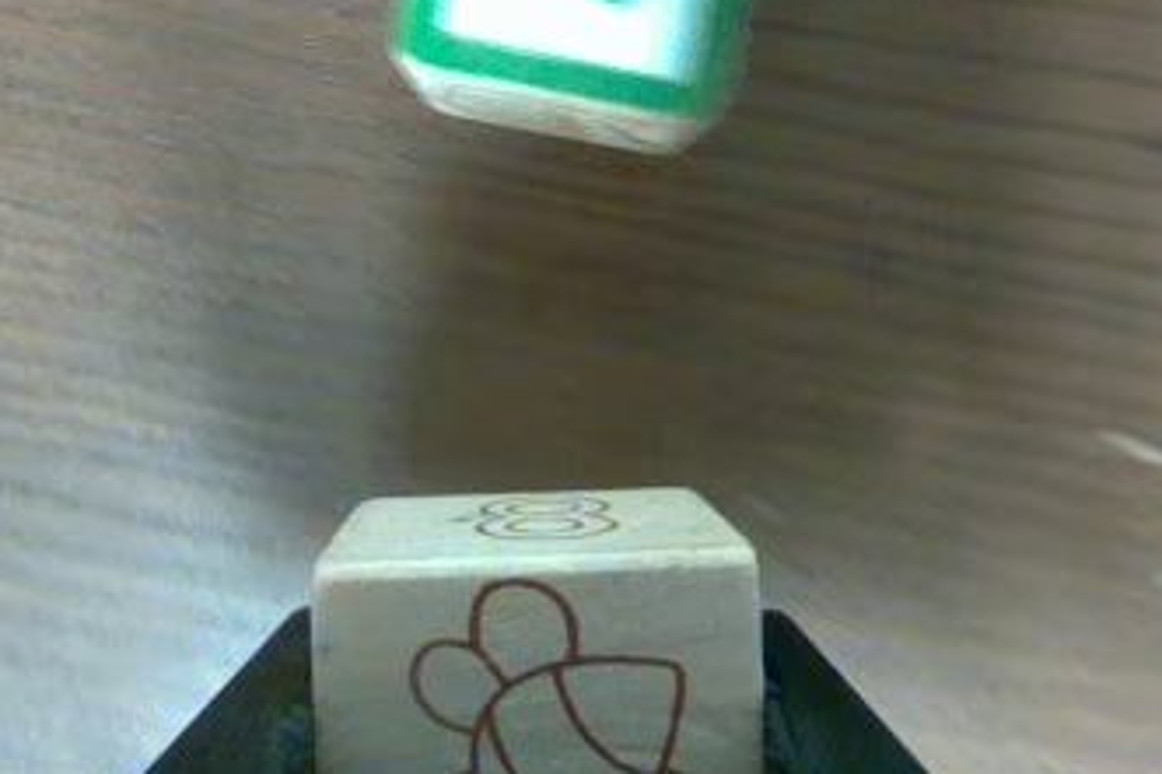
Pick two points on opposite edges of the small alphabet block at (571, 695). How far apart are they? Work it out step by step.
Real span ~ 3.1 cm
Edge pixels: (316, 695), (761, 695)
Span in the image = 761 - 316 = 445 px
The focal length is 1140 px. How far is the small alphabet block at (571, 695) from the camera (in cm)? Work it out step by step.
Distance = focal length * real span / span in the image = 1140 * 3.1 / 445 = 7.9 cm
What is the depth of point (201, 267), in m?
0.14
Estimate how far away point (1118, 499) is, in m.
0.13
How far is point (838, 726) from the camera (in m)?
0.07
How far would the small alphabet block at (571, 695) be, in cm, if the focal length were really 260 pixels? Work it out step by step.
Distance = focal length * real span / span in the image = 260 * 3.1 / 445 = 1.8 cm
